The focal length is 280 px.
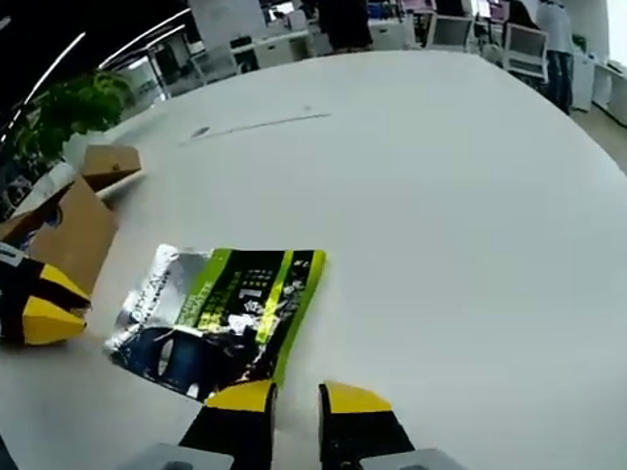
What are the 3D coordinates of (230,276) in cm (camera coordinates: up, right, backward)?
(-3.0, -6.1, -19.6)

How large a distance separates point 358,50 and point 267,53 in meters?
1.009

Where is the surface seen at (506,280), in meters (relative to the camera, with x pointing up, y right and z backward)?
(-0.027, 0.127, -0.150)

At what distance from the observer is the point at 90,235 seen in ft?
0.803

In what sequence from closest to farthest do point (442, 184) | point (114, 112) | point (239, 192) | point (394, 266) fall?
point (394, 266), point (442, 184), point (239, 192), point (114, 112)

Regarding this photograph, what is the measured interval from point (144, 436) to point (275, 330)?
0.378ft

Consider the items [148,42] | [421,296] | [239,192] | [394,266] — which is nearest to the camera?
[421,296]

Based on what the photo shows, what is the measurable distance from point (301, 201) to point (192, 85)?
16.708ft

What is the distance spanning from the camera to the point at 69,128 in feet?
1.547

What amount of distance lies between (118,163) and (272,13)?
18.427 ft

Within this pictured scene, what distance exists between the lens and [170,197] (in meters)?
0.321

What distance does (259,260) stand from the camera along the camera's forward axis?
202 mm

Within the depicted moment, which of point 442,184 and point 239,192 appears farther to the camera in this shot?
point 239,192

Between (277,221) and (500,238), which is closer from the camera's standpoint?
(500,238)

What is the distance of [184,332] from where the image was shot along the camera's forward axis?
0.552 feet

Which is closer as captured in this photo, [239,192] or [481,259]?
[481,259]

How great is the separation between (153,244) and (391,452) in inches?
10.95

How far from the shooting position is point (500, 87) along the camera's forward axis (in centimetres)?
40.6

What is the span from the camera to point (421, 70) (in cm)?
52.2

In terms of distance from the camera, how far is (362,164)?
27.4 cm

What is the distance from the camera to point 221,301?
0.591 ft

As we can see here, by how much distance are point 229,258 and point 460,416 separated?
0.190 meters

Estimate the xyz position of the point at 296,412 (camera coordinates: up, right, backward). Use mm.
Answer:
(-92, -8, -124)
